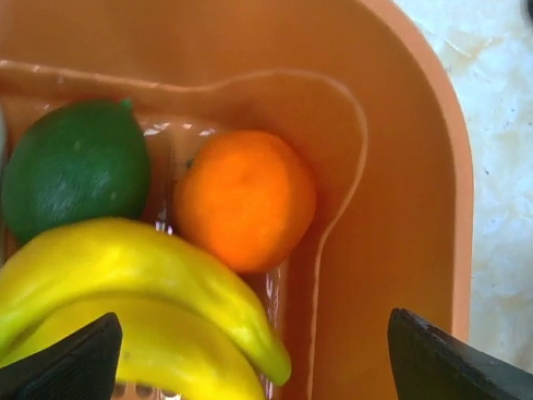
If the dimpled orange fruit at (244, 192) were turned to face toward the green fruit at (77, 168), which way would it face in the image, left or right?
Left
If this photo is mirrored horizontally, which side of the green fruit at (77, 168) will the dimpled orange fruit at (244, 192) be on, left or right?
Left
